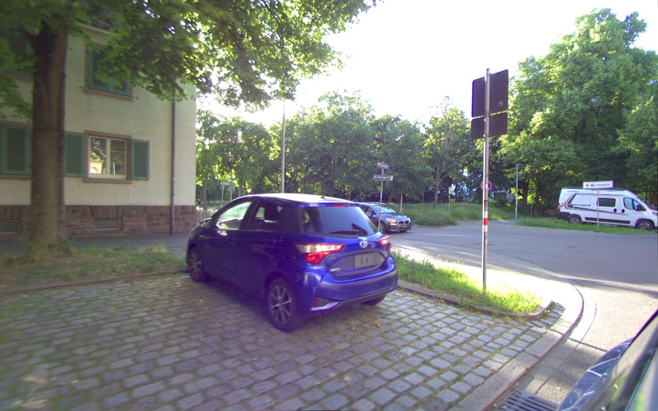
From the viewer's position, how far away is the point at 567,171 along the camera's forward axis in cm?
2780

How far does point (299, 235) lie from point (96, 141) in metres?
13.5

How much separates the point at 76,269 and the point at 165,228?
21.9 feet

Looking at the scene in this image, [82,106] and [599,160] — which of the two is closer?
[82,106]

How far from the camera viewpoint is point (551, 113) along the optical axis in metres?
27.9

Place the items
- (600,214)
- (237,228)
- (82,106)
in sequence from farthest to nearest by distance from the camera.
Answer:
(600,214) → (82,106) → (237,228)

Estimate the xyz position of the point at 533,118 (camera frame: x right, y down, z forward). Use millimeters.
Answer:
(18227, -6991, 29626)

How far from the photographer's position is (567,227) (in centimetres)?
2069

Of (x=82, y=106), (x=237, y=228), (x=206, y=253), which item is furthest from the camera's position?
(x=82, y=106)

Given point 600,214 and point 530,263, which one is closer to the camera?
point 530,263

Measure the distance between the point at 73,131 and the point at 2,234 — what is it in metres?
3.42

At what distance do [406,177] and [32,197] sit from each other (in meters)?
22.4

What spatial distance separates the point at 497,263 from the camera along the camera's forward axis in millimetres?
8385

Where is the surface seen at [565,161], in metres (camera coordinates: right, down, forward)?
(18.51, -3.00, 26.16)

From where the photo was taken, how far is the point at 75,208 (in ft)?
34.9

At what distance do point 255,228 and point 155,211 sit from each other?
9292mm

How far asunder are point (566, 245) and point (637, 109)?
56.0 feet

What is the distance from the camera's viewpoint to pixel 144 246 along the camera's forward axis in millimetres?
8408

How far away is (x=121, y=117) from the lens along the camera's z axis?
11492 millimetres

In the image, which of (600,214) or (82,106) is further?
(600,214)

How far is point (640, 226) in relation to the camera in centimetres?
1977

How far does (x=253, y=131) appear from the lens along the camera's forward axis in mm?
24960

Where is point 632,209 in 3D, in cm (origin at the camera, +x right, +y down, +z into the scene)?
(1866, 46, 2059)
